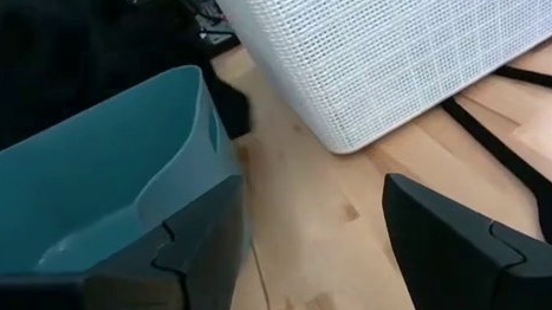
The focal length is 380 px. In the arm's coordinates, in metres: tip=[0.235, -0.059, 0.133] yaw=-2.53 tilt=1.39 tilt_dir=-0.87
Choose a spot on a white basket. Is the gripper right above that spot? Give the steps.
White basket: at (407, 14)
Spot straight below the gripper: below the image
Error right in the image: about 0.072 m
Error up in the image: about 0.214 m
Image right, in the arm's axes = (cos(yaw), sin(yaw)) = (cos(-2.53), sin(-2.53)) = (-0.819, -0.574)
Image up, in the arm's axes = (-sin(yaw), cos(yaw)) = (0.574, -0.819)
Move = error right * image right + error up * image up = 0.072 * (-0.819, -0.574) + 0.214 * (0.574, -0.819) = (0.064, -0.217) m
New position = tip + move = (0.235, -0.059) + (0.064, -0.217) = (0.299, -0.276) m
Distance to move = sqrt(0.064^2 + (-0.217)^2) = 0.226 m
Lined up (within 0.02 m)? 0.226 >= 0.02, so no
